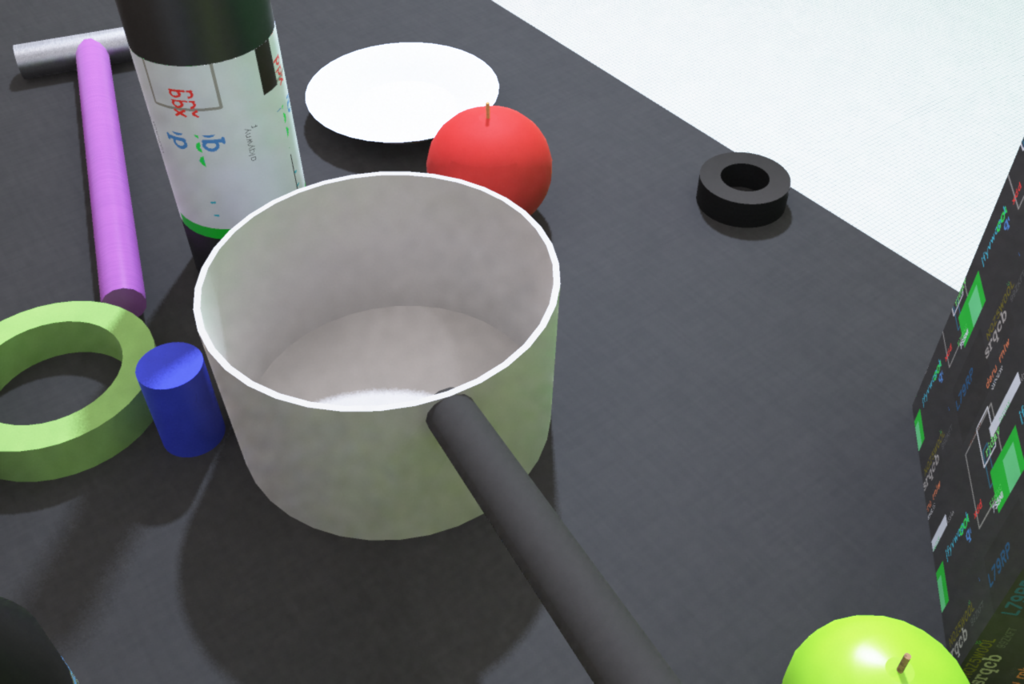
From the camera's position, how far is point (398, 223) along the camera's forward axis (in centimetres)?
53.8

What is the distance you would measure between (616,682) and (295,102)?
0.579 m

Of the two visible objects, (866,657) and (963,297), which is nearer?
(866,657)

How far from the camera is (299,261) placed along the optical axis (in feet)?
1.742

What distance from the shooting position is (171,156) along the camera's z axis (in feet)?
1.764

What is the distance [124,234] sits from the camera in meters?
0.599

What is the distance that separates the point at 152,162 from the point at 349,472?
0.373m

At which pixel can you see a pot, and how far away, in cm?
(399, 331), 56.3 cm

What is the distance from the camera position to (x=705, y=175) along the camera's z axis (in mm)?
646

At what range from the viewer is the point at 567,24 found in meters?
2.695

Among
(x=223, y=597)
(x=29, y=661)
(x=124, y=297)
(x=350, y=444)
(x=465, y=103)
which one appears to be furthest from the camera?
(x=465, y=103)

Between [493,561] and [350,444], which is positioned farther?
[493,561]

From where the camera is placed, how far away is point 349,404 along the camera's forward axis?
1.718 ft

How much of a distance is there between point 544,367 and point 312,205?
0.159m

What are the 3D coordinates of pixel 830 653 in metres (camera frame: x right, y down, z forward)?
(0.117, 0.115, 0.361)

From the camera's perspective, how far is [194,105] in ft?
1.661

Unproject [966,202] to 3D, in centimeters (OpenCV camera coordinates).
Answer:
(97.3, -29.9, 209.8)

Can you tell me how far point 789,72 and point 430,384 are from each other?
2.220m
